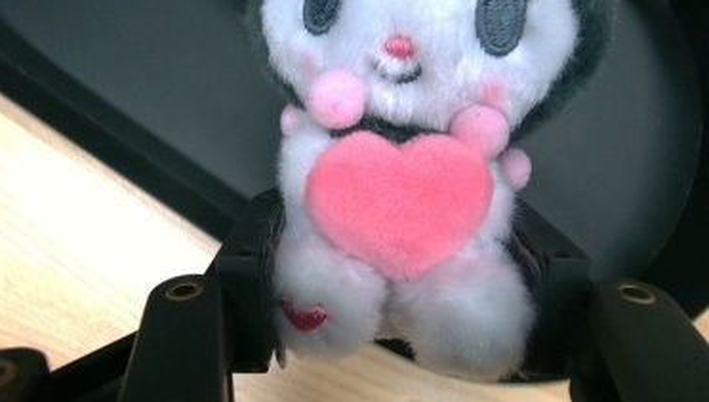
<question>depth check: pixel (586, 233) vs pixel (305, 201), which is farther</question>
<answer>pixel (586, 233)</answer>
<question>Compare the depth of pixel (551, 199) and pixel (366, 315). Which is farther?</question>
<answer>pixel (551, 199)</answer>
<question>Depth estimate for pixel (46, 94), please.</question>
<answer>approximately 13.5 centimeters</answer>
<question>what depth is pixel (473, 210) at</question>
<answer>approximately 6.4 centimeters</answer>
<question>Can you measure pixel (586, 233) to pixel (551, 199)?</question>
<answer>approximately 1.7 centimeters</answer>
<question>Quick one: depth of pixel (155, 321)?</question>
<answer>approximately 6.1 centimeters</answer>
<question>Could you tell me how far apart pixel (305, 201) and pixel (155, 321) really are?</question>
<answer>approximately 2.9 centimeters</answer>
